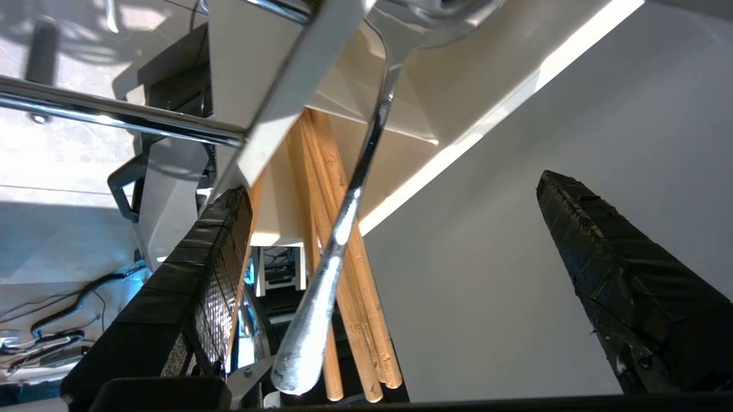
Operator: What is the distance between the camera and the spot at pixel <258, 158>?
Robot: approximately 5.1 inches
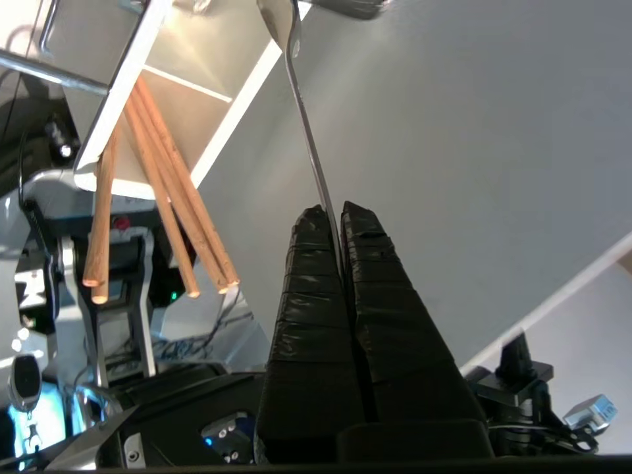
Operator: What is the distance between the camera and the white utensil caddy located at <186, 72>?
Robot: approximately 9.9 inches
